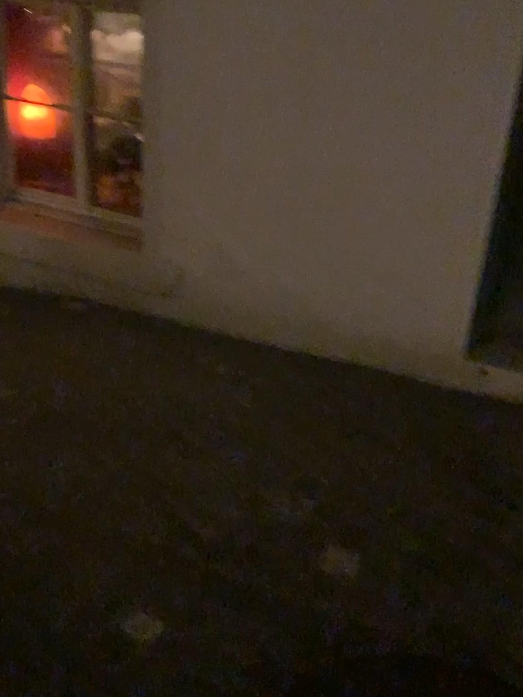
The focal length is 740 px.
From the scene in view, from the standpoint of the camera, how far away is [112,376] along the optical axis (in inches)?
109

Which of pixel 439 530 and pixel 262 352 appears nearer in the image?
pixel 439 530

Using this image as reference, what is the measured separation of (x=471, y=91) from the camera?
7.77ft

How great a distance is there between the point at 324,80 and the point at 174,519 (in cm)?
158

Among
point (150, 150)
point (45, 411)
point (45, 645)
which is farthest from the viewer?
point (150, 150)

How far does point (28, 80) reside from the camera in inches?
152

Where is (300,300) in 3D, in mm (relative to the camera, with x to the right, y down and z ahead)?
(156, -194, 2943)

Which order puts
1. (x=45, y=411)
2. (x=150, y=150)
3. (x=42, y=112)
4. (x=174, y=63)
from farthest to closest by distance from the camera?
(x=42, y=112) → (x=150, y=150) → (x=174, y=63) → (x=45, y=411)

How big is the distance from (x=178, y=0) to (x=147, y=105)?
42 cm

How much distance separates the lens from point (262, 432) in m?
2.45

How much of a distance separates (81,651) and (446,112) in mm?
1942

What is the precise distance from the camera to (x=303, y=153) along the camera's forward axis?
8.90 feet

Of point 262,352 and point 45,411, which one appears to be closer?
point 45,411

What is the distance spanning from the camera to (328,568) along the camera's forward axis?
6.26 ft

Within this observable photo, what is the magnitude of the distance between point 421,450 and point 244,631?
0.92 m

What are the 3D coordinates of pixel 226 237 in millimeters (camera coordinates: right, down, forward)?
(-140, -454, 2995)

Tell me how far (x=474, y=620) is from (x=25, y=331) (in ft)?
6.99

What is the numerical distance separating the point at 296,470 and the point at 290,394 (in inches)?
18.1

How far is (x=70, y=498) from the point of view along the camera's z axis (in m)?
2.13

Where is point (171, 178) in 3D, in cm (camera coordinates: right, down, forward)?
(-37, -70, 302)

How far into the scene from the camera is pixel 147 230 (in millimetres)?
3164

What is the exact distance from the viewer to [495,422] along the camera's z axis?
2.52 m

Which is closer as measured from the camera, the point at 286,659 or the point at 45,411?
the point at 286,659
